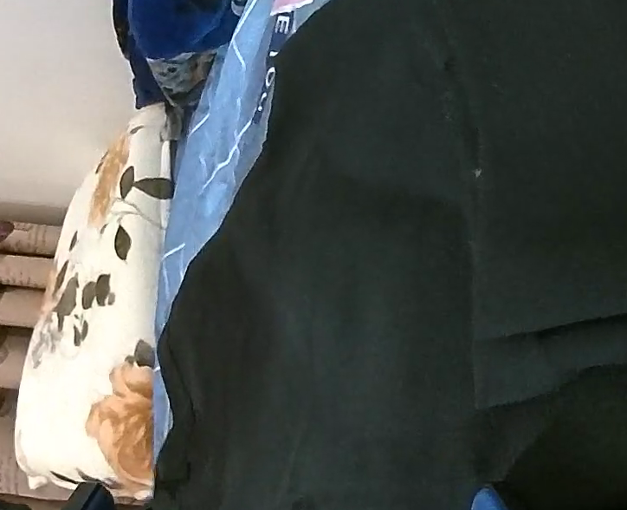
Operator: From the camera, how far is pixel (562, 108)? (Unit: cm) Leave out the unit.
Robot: 10.6
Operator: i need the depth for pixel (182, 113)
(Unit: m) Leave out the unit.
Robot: 0.709
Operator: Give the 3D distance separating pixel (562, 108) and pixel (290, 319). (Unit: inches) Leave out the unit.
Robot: 5.9
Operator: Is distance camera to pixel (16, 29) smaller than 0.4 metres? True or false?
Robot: false
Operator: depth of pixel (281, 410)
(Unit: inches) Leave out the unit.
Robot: 8.7
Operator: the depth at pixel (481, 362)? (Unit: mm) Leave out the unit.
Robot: 116
